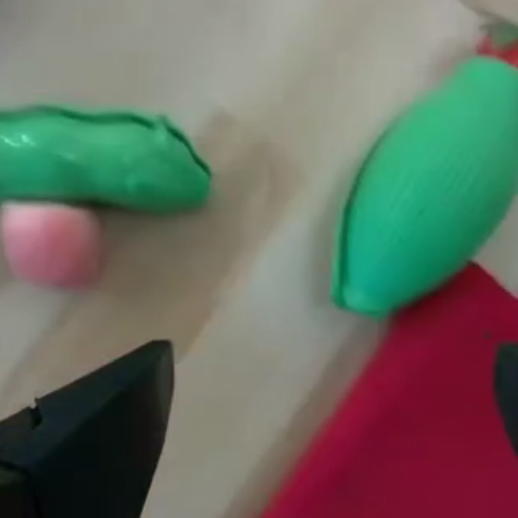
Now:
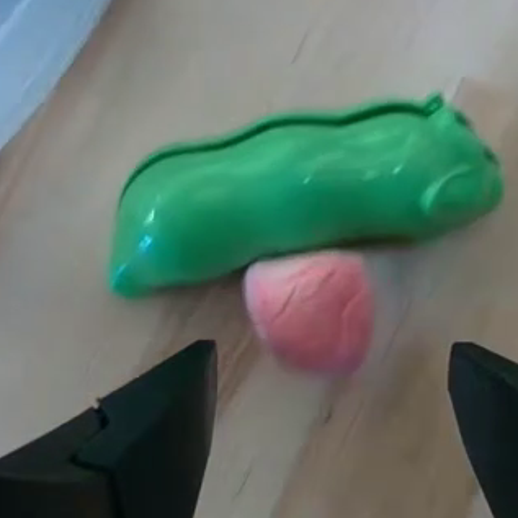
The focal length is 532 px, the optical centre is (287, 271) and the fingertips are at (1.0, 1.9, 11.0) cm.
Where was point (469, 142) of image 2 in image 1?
[179, 152]
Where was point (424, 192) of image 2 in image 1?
[129, 177]
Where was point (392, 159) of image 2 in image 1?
[119, 152]
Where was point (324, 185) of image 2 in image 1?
[66, 159]
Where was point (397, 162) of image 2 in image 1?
[122, 154]
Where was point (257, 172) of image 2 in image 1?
[22, 140]
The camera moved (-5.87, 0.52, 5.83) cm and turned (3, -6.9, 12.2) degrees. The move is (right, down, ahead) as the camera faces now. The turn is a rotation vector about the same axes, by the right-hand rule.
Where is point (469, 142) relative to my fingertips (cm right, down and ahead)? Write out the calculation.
Match in image 1: (179, 152)
Lens distortion: small
With the camera's turn undone = (179, 152) rotated by (-3, 6.9, -12.2) degrees = (226, 201)
Shift in x = 226 - 469 = -243 px
Pixels from centre = 226 - 287 = -61 px
Depth = (focal length · move right - pixels from centre · move ahead) / shift = (532 · (-5.87) - (-61) · 5.83) / (-243) = (-3122.84 - (-355.63)) / (-243) = -2767.21 / (-243) = 11.4 cm
Right of the camera = (x - centre x) · depth / focal length = (469 - 287) · 11.4 / 532 = 3.9 cm
Down from the camera = (y - centre y) · depth / focal length = (142 - 271) · 11.4 / 532 = -2.8 cm
From the fingertips = (right, down, depth) - fingertips = (3.9, -2.8, 11.4) - (1.0, 1.9, 11.0) = (2.9, -4.7, 0.4) cm
Between the fingers? no
